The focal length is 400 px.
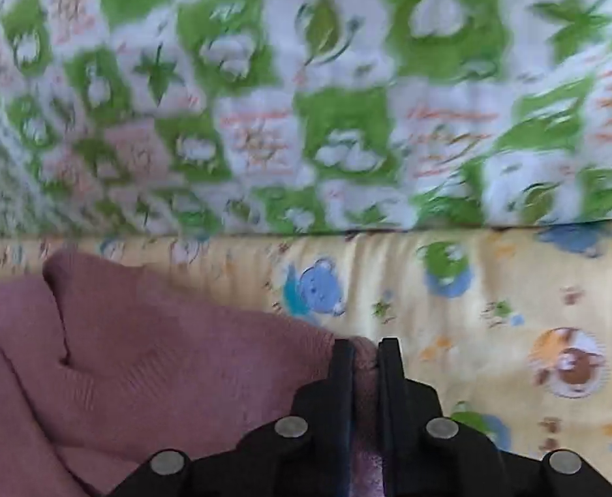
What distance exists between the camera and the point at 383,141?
141mm

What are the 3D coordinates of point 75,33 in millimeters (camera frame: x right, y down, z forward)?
(-113, -99, 147)

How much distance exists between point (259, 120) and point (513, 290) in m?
0.125

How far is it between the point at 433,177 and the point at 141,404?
6.99 inches

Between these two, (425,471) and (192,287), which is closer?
(425,471)

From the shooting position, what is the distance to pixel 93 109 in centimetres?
18.1

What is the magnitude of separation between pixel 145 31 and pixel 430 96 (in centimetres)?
11.8

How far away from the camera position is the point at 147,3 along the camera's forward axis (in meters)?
0.130

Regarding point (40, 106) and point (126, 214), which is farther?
point (126, 214)

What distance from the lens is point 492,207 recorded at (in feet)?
0.522

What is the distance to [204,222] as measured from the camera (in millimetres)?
244

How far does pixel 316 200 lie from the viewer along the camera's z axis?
184mm

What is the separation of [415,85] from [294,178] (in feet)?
0.243

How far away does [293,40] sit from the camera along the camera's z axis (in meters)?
0.125

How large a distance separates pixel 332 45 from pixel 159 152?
114 mm

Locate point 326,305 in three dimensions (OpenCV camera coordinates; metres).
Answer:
(0.010, 0.027, 0.191)

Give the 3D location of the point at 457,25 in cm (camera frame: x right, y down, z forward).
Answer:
(4.2, -6.5, 9.7)

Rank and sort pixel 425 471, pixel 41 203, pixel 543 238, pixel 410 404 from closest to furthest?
pixel 425 471
pixel 410 404
pixel 543 238
pixel 41 203

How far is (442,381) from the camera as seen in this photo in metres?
0.151

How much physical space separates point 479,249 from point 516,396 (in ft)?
0.212

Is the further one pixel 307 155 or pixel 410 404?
pixel 307 155

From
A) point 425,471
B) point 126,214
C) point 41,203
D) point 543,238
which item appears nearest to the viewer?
point 425,471

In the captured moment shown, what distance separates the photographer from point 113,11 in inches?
5.34
